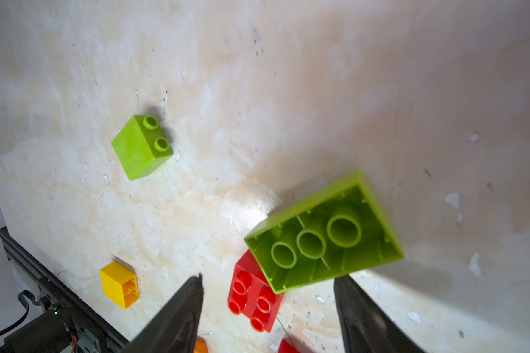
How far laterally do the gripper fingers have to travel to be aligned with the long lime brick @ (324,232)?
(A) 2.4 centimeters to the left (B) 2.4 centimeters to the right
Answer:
(B)
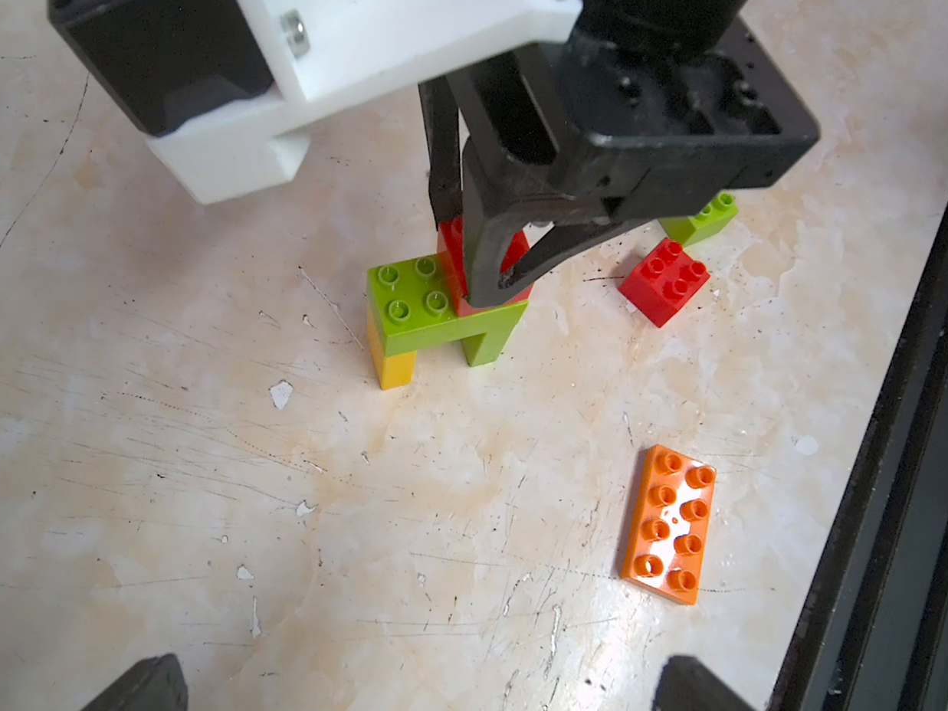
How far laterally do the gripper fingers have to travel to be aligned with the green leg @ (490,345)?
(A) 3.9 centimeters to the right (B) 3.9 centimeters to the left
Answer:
(A)
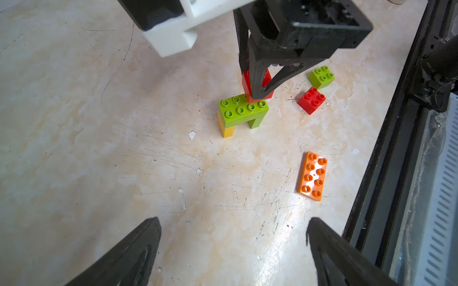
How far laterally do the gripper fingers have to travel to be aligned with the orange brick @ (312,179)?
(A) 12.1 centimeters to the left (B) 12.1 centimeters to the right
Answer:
(B)
